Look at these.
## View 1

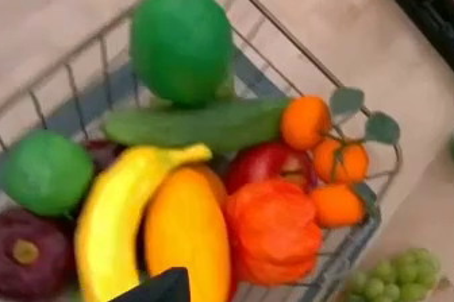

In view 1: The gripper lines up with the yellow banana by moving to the left.
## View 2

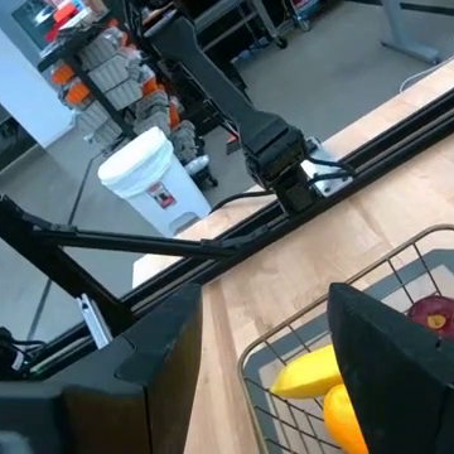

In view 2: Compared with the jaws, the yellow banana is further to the right in the image.
